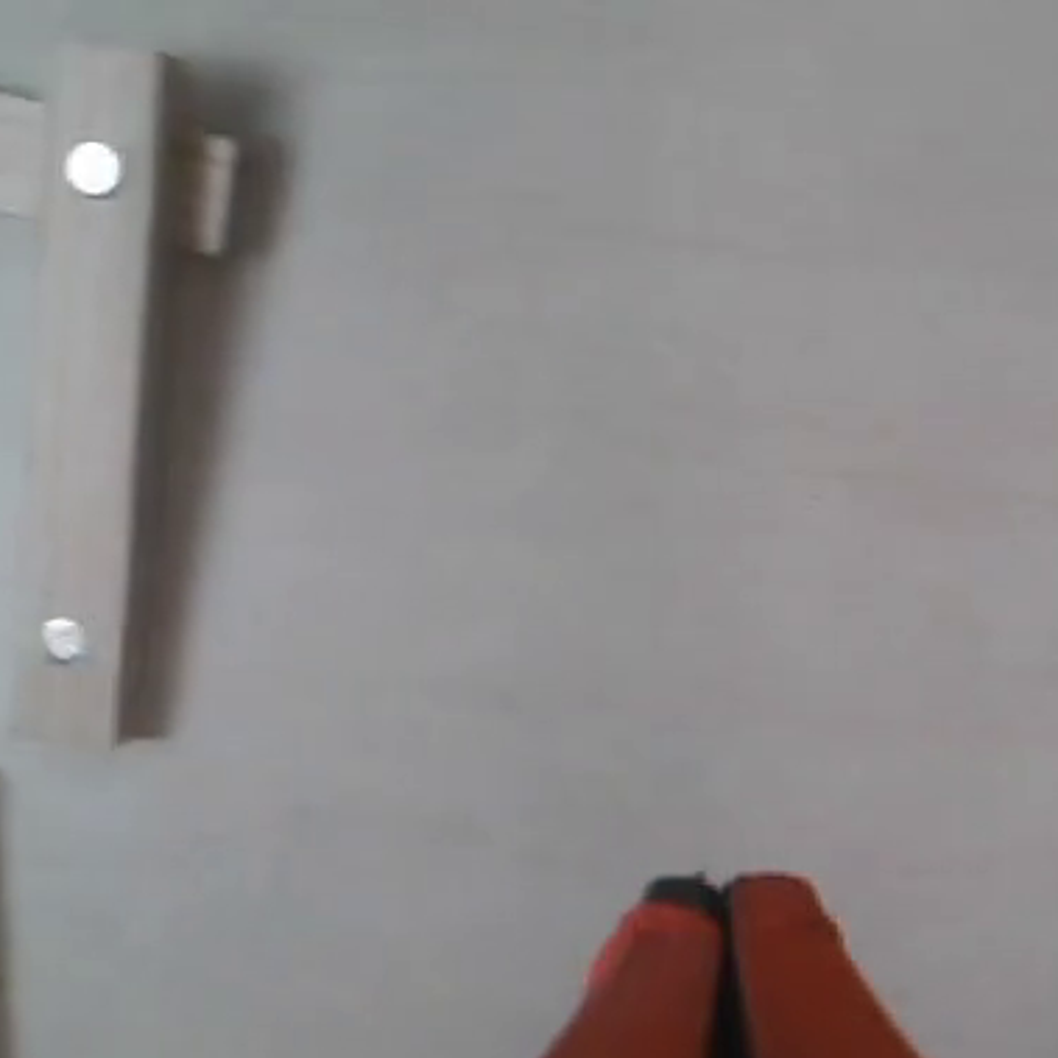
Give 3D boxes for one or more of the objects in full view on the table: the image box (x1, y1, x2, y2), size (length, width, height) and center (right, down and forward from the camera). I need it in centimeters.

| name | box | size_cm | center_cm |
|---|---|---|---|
| wooden stick | [17, 47, 167, 748] | [10.5, 1.9, 1.6] | [-6.5, -1.7, 22.9] |

